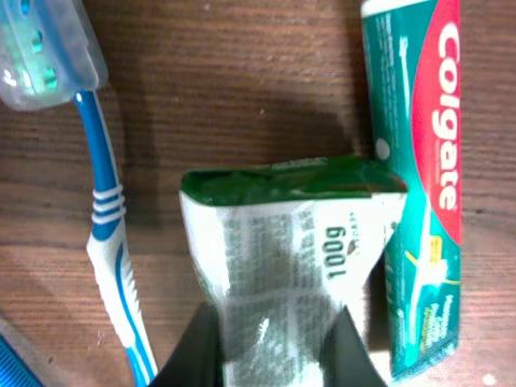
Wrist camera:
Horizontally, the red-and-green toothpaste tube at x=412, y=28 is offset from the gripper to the right.
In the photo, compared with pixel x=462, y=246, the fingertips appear lower.
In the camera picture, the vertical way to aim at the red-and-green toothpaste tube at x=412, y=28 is up.
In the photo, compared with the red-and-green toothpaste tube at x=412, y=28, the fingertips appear lower.
